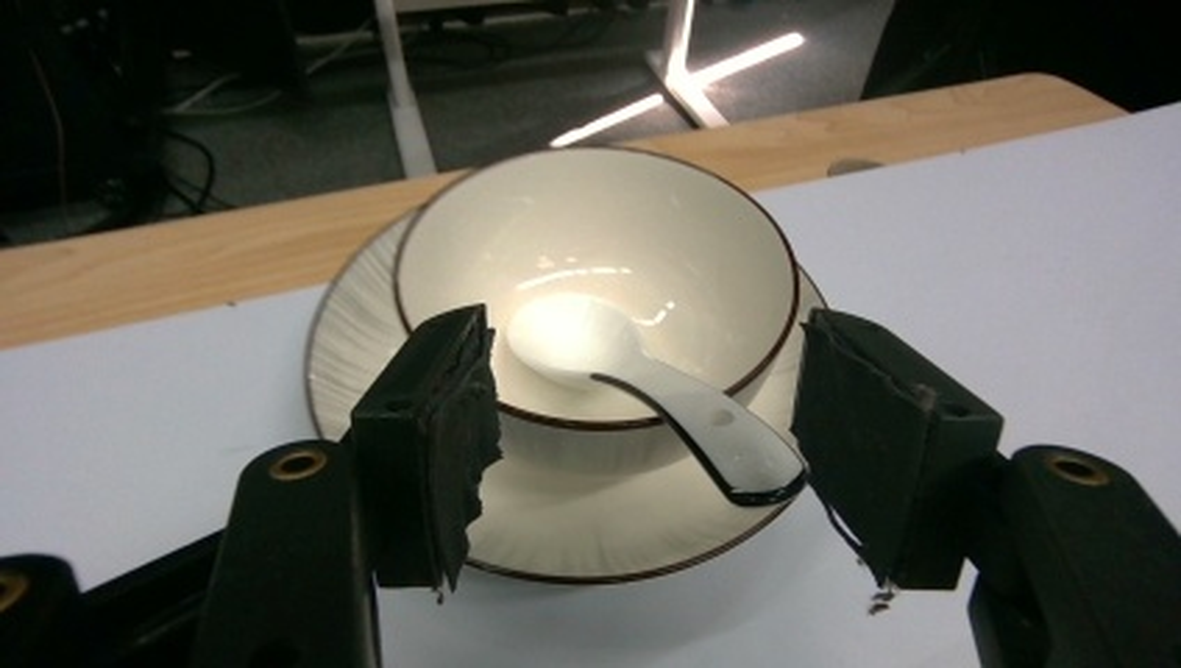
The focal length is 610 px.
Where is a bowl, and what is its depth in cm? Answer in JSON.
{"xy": [608, 224], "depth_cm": 21.6}
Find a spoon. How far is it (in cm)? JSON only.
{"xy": [575, 340], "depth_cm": 20.9}
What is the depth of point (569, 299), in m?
0.219
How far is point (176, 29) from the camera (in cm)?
153.7
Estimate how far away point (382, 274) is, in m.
0.229
